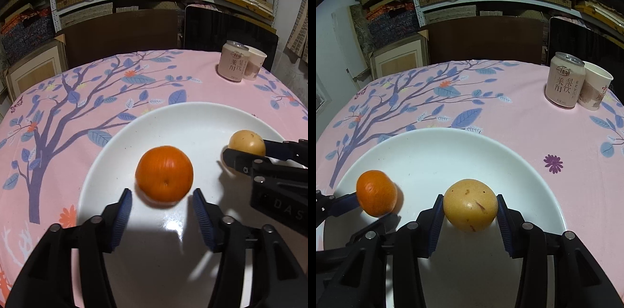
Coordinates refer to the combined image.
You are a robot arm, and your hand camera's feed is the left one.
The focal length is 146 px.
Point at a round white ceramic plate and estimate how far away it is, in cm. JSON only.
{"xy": [121, 151], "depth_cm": 13.3}
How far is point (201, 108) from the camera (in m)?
0.17
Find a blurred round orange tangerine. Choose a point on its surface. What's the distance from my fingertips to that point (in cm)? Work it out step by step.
Where the fingertips would meet: pixel (161, 194), depth ≈ 13.1 cm
Blurred round orange tangerine: pixel (164, 177), depth ≈ 9.5 cm
Forward = object depth − fingertip depth = 9.5 − 13.1 = -3.6 cm
Right of the fingertips ≈ 0.2 cm
Down from the fingertips ≈ -2.1 cm
Straight-line distance = √(forward² + right² + down²) = √((-3.6)² + 0.2² + (-2.1)²) = 4.2 cm
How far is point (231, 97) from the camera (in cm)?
24.0
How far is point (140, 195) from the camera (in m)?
0.13
